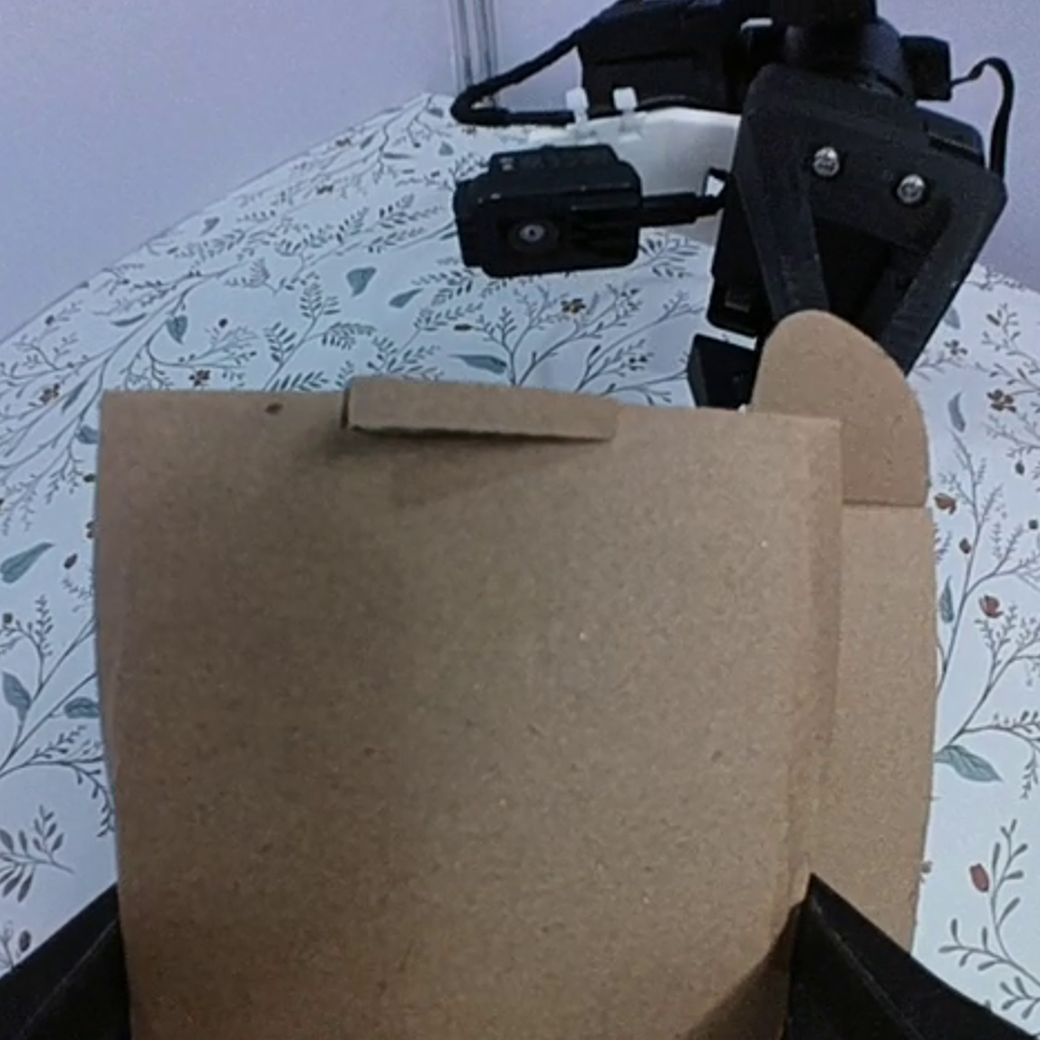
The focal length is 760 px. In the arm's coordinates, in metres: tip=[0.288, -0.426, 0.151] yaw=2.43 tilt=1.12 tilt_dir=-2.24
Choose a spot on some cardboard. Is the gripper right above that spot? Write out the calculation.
Cardboard: pixel (505, 692)
Where the gripper would land: (469, 912)
Gap right in the image ≈ 0.006 m
Gap up in the image ≈ 0.016 m
Image right, in the arm's axes = (cos(yaw), sin(yaw)) = (cos(2.43), sin(2.43)) = (-0.757, 0.653)
Image up, in the arm's axes = (-sin(yaw), cos(yaw)) = (-0.653, -0.757)
Move = gap right · image right + gap up · image up = 0.006 · (-0.757, 0.653) + 0.016 · (-0.653, -0.757) = (-0.015, -0.008) m
Target = tip + move = (0.288, -0.426) + (-0.015, -0.008) = (0.273, -0.434) m
Distance to move = √((-0.015)² + (-0.008)²) = 0.017 m
Lined up (within 0.02 m)? 0.017 < 0.02, so yes
